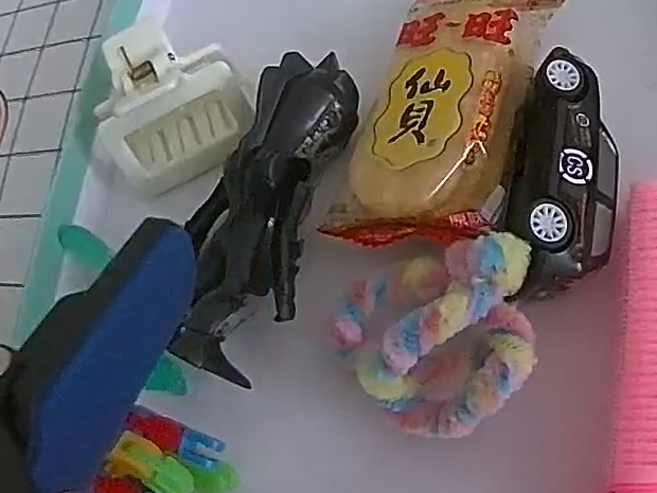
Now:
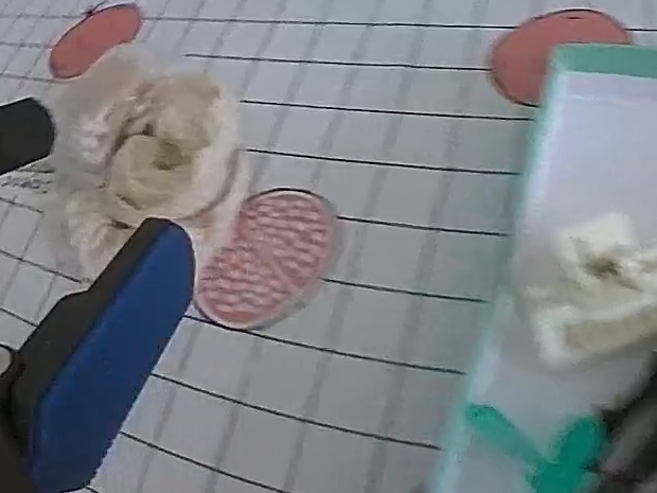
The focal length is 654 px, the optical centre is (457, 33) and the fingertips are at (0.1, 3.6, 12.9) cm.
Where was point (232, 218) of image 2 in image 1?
out of view
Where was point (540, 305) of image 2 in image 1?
[101, 121]
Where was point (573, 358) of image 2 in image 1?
[152, 175]
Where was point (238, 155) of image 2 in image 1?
out of view
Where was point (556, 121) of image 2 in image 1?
out of view
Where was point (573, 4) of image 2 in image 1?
out of view
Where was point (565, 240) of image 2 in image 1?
[111, 51]
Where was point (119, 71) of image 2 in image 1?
out of view
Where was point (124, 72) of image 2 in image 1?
out of view
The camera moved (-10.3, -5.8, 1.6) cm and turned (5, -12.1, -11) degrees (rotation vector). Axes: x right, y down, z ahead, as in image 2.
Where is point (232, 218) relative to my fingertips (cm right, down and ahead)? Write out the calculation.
Same point in image 1: out of view, so can't triangulate
Depth ~ 25.8 cm
Right of the camera ~ -9.5 cm
Down from the camera ~ 7.8 cm
From the fingertips = (right, down, depth) - fingertips = (-9.5, 7.8, 25.8) - (0.1, 3.6, 12.9) = (-9.6, 4.2, 12.9) cm
Would the fingertips close on that exact spot? no
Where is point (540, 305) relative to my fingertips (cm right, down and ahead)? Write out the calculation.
Same point in image 1: (101, 121)
Lens distortion: too large to triangulate
Depth ~ 18.9 cm
Right of the camera ~ 2.6 cm
Down from the camera ~ 8.4 cm
From the fingertips = (right, down, depth) - fingertips = (2.6, 8.4, 18.9) - (0.1, 3.6, 12.9) = (2.5, 4.8, 6.0) cm
Would the fingertips close on that exact spot? no
